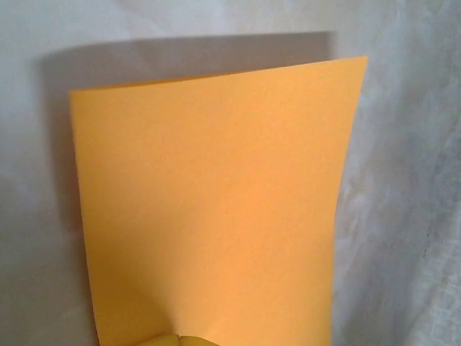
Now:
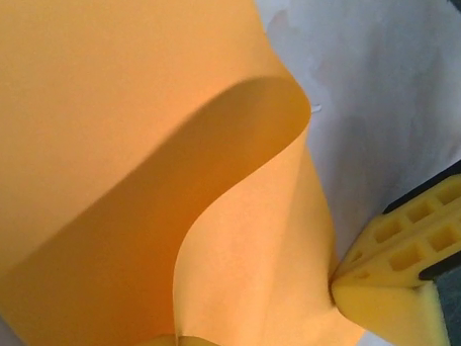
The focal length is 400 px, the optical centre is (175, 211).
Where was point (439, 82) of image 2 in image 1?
[408, 315]
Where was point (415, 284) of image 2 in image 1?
out of view
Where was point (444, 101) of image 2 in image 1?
[408, 328]
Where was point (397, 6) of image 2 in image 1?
[397, 269]
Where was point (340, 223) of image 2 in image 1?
out of view
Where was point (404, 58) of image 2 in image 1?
[393, 303]
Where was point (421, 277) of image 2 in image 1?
out of view
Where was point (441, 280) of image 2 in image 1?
out of view
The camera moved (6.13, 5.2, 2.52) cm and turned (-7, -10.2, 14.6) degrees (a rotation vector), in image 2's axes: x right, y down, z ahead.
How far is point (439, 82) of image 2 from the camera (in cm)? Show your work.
Same point in image 1: (408, 315)
Lens distortion: small
Corrected for the turn = (408, 315) rotated by (7, 10.2, -14.6) degrees = (526, 197)
Disparity in y = 197 − 82 = 115 px
Pixels from centre = 197 − 211 = -14 px
Depth = (focal length × move down − pixels from centre × move ahead) ÷ disparity = (400 × 5.2 − (-14) × 2.52) ÷ 115 = (2080 − (-35.28)) ÷ 115 = 2115.28 ÷ 115 = 18.4 cm
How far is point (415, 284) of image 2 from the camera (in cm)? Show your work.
Same point in image 1: out of view, so can't triangulate
Estimated depth ≈ 11.3 cm
